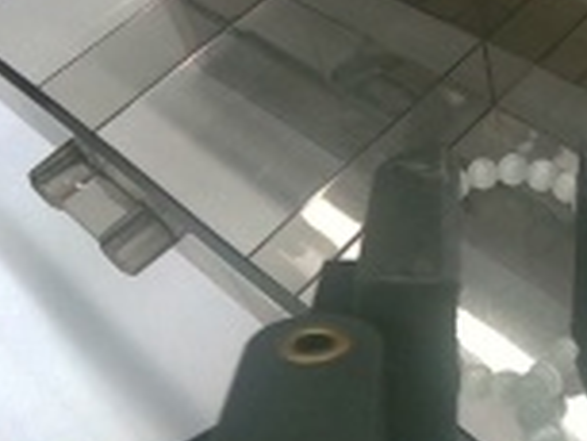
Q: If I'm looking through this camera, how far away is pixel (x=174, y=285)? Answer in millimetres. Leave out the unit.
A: 255
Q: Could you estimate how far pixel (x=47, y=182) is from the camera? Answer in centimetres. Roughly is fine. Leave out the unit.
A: 17
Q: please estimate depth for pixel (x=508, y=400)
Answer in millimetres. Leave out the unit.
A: 199
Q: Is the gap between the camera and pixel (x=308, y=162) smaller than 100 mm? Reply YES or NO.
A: NO.
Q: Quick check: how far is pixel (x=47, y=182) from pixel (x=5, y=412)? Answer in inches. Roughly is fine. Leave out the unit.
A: 4
